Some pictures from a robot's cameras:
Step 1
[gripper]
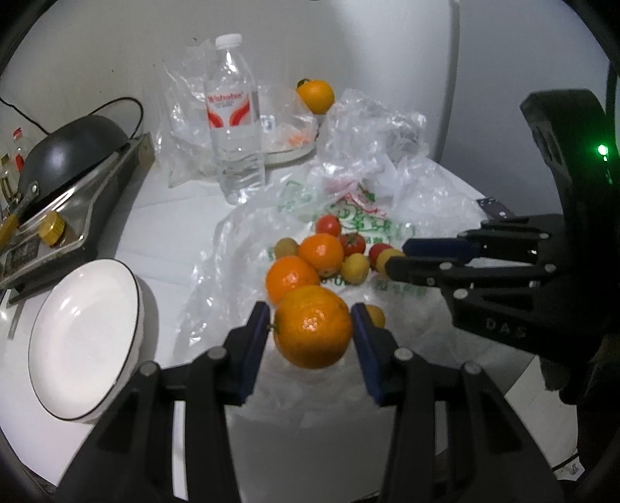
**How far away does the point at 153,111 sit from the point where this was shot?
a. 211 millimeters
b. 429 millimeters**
b

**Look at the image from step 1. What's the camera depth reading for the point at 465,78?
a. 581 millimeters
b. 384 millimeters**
b

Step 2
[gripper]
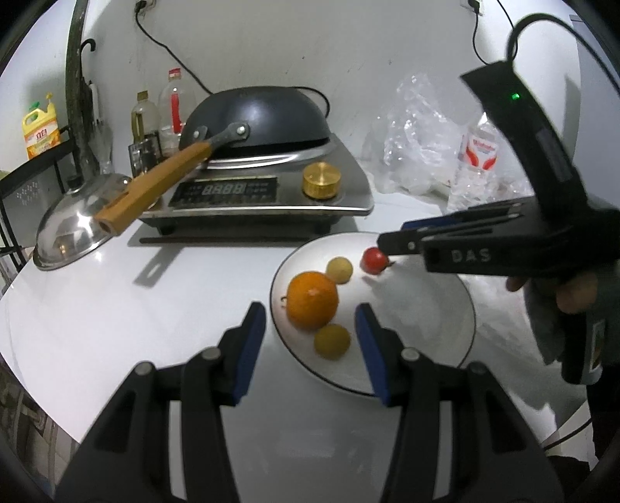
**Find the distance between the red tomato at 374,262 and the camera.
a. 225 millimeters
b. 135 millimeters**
a

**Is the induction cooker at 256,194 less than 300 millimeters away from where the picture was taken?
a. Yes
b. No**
a

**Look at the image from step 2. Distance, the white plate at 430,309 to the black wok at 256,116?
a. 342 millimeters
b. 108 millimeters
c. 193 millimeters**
a

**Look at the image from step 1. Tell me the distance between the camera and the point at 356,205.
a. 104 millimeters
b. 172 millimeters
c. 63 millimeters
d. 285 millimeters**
d

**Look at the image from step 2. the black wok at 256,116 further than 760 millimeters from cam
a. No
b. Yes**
a

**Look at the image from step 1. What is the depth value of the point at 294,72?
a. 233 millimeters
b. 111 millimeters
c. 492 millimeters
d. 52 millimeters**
c

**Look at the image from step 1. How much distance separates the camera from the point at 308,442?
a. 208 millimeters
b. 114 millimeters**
b

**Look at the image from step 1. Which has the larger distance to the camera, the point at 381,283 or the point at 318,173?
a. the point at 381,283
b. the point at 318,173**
b

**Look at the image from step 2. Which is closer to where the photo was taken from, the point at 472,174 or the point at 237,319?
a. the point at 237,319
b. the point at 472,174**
a

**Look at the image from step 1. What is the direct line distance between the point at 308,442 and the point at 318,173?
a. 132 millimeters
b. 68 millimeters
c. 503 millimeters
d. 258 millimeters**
d

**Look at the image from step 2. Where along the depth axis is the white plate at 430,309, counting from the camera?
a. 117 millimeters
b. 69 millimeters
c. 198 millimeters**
c

